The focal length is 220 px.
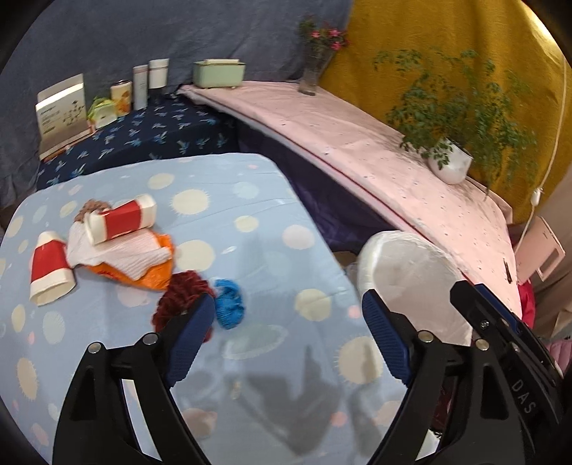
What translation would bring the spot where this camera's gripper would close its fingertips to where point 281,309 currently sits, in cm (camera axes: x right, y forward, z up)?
(-0.6, 11.5, -5.5)

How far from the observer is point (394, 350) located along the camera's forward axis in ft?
0.237

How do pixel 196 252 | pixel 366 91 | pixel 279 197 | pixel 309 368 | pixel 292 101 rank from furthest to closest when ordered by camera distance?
pixel 366 91 > pixel 292 101 > pixel 279 197 > pixel 196 252 > pixel 309 368

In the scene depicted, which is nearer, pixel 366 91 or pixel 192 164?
pixel 192 164

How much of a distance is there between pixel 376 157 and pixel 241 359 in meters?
0.568

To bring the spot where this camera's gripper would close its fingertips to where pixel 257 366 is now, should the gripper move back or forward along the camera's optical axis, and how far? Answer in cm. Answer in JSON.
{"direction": "forward", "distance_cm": 6.3}

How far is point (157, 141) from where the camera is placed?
516 millimetres

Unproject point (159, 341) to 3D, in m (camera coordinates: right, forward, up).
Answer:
(-0.048, 0.066, -0.042)

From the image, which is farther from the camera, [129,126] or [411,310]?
[129,126]

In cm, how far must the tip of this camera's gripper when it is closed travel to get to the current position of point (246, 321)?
12.3

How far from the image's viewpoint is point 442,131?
0.585 m

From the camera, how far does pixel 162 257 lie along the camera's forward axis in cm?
21.8

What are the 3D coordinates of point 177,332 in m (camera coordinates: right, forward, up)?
(-0.044, 0.074, -0.040)

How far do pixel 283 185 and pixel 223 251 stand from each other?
7.43 inches

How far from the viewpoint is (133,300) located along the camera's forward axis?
201mm

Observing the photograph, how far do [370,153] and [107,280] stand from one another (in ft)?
2.091

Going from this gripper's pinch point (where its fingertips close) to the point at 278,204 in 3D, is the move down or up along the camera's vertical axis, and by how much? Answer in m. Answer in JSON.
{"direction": "up", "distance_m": 0.082}

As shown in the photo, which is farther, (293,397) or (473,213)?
(473,213)

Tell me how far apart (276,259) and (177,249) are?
13.5 cm

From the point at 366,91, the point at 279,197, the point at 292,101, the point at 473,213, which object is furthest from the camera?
the point at 366,91

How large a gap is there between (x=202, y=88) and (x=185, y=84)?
14.7cm

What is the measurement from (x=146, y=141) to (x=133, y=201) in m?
0.411

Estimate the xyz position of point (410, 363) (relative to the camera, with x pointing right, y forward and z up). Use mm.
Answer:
(45, 60, -48)

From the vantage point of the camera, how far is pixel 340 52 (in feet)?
2.702

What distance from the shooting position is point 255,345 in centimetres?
21.0

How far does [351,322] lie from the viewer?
0.817 feet

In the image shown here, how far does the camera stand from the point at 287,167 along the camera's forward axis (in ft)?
2.359
